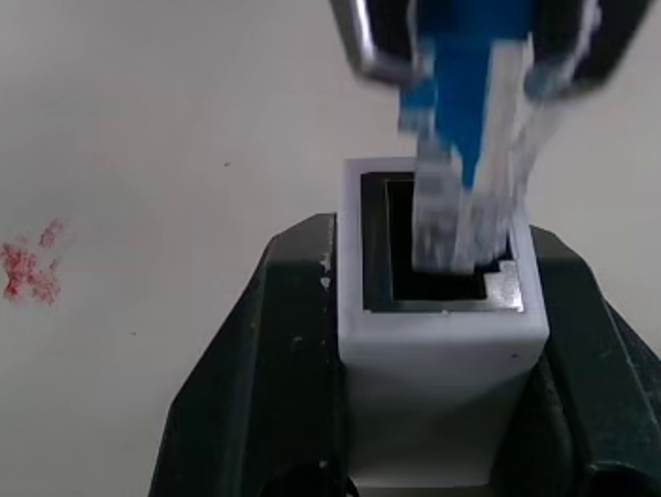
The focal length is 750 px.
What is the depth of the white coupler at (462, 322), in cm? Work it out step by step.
Real size ≈ 1.8 cm
Opposite edges: (337, 322), (546, 322)
Apparent size = 546 - 337 = 209 px
Distance from the camera = focal length × real size / apparent size = 750 × 1.8 / 209 = 6.5 cm
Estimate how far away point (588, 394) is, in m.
0.06
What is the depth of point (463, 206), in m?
0.06
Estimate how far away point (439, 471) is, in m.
0.08
